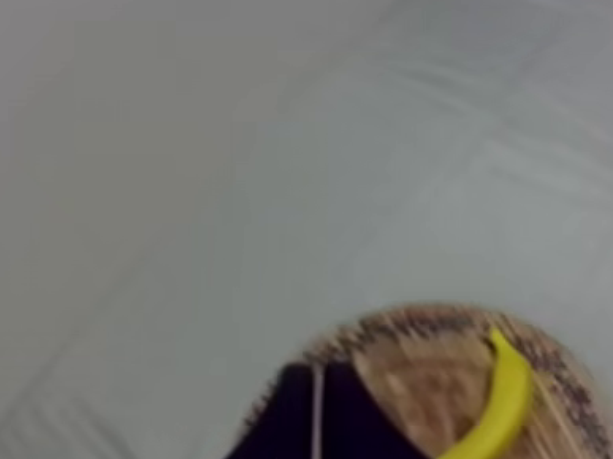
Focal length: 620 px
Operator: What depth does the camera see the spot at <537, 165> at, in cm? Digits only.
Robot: 58.4
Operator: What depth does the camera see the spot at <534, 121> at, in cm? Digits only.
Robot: 61.1
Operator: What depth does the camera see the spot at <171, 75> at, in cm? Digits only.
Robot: 53.4
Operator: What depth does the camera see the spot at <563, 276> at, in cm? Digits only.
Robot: 51.9
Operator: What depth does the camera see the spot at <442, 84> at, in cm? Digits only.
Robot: 68.3
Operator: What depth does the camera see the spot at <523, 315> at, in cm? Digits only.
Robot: 51.6
